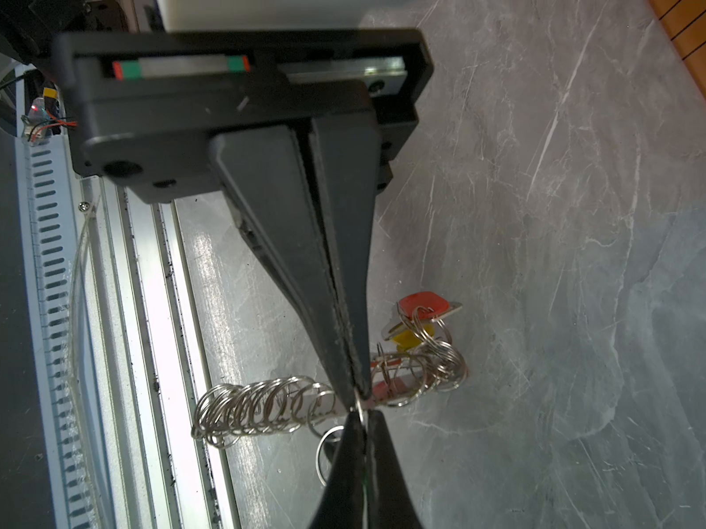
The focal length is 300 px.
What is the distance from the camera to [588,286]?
32.9 centimetres

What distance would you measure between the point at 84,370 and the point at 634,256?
589mm

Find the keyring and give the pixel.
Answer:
(263,404)

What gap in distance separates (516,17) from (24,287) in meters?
0.64

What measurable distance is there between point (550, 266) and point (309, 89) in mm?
349

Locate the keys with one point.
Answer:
(414, 320)

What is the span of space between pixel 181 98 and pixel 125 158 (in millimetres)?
20

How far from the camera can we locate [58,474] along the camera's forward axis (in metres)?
0.26

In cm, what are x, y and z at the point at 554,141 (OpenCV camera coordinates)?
(25.8, -14.7, 36.3)

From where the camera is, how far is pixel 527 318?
0.32 meters

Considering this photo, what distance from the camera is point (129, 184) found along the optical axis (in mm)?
85

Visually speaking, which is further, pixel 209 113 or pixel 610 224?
pixel 610 224

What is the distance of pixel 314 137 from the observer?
0.262 ft

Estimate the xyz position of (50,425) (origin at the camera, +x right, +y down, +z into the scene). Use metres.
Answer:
(-0.257, 0.129, 0.269)

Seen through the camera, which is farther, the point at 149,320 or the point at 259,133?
the point at 149,320

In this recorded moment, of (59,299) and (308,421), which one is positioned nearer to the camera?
(308,421)

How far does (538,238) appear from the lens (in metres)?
0.34

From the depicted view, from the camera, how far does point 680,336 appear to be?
12.83 inches

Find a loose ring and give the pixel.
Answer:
(332,446)

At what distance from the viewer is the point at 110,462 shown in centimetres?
26.7
